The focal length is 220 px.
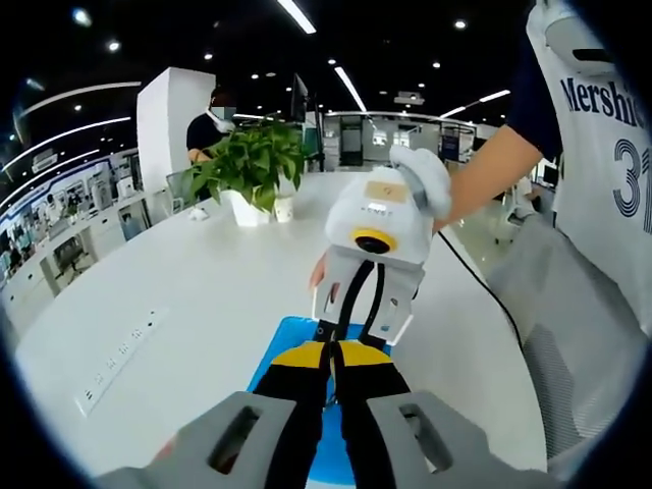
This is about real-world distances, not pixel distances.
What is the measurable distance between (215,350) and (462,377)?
0.318m

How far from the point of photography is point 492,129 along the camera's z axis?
13.053 feet

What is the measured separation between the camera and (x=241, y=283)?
37.8cm

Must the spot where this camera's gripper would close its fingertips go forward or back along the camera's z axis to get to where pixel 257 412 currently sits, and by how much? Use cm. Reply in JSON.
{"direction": "back", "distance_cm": 6.7}

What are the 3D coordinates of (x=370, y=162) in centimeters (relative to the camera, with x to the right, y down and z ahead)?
(111.7, -224.9, 541.3)

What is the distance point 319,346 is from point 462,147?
20.613ft

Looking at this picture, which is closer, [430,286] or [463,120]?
[430,286]

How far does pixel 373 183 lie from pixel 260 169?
1.559ft

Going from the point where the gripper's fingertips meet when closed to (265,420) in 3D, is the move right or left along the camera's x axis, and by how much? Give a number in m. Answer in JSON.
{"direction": "left", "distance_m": 0.021}

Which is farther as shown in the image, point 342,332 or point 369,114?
point 369,114

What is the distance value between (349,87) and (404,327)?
205.88 inches

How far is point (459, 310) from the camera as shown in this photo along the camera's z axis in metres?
0.289

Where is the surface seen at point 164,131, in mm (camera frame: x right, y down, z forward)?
(-2137, -1483, 1879)

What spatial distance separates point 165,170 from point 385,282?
3131 mm

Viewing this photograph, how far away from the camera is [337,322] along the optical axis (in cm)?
16.4

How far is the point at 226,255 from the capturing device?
1.583 feet

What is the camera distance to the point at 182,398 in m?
0.160

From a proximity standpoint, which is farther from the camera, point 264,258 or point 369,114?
point 369,114

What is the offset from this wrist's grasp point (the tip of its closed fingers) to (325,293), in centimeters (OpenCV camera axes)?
(-0.6, -1.9, 5.9)

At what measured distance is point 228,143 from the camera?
52.5cm

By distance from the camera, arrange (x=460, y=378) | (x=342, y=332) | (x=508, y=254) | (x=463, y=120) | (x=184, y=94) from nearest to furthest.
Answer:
(x=342, y=332) → (x=460, y=378) → (x=508, y=254) → (x=184, y=94) → (x=463, y=120)

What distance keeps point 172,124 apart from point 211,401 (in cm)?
313.4

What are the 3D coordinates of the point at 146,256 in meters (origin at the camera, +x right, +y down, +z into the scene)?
(-0.561, 0.032, 0.483)

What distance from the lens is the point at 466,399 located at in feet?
0.512

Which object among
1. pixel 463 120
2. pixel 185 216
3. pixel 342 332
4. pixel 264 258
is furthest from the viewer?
pixel 463 120

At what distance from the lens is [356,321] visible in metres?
0.293

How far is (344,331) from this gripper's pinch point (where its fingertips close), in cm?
5.2
